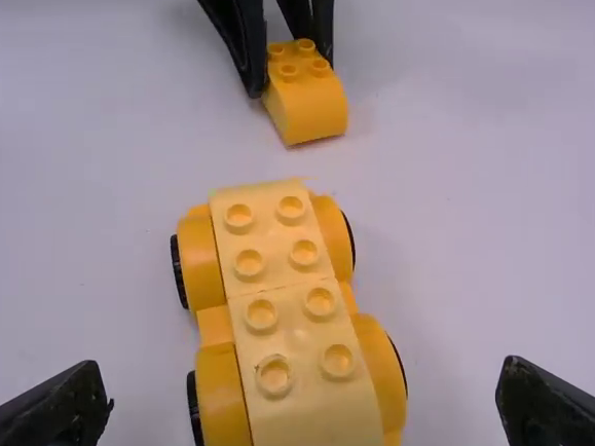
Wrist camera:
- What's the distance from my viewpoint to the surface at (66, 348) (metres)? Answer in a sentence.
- The surface at (66, 348) appears at a camera distance of 0.135 m.
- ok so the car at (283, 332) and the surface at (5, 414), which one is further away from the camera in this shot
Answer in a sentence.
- From the camera's viewpoint, the farther of the car at (283, 332) and the surface at (5, 414) is the car at (283, 332).
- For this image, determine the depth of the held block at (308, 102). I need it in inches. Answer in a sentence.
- The estimated depth of the held block at (308, 102) from the camera is 7.4 in.
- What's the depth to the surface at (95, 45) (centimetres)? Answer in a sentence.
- In this image, the depth of the surface at (95, 45) is roughly 23.0 cm.
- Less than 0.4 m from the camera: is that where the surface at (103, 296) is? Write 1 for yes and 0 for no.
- 1
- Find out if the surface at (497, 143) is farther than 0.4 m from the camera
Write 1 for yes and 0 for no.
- 0
